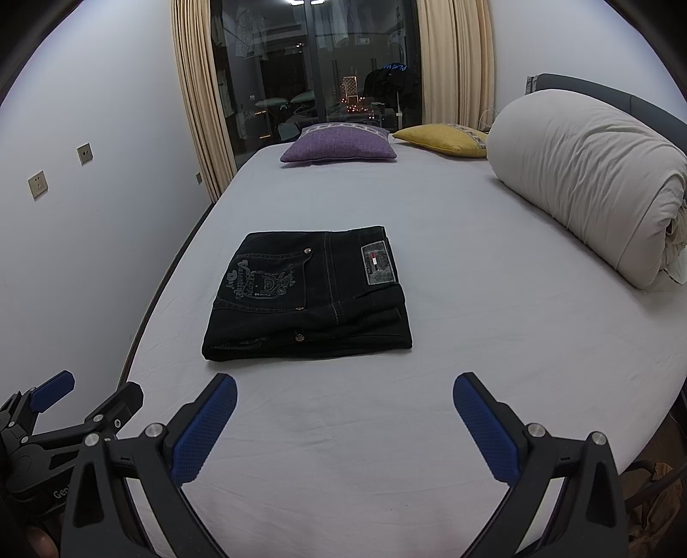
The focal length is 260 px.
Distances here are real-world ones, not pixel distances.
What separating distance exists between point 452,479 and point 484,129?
333.3 cm

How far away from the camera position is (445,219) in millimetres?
566

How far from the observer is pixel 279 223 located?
1.891ft

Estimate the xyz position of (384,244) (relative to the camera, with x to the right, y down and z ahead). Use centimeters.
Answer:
(6.7, -8.8, 43.9)

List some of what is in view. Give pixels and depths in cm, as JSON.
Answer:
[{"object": "bed", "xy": [493, 342], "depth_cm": 31.4}]

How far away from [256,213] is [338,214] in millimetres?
220

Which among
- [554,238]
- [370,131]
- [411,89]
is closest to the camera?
[554,238]

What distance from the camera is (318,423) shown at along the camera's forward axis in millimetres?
261

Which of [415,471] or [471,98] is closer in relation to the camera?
[415,471]

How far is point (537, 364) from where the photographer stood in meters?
0.277

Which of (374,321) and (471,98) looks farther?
(471,98)

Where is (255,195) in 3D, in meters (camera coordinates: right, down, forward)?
(-0.271, -0.309, 0.740)

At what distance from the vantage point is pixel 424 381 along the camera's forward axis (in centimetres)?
28.8

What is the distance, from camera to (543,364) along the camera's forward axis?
10.83 inches

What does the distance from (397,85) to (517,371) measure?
2.748m

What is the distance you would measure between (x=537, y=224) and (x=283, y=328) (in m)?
0.665

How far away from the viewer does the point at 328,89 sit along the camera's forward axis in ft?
7.944

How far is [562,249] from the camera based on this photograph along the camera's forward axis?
46.4 cm
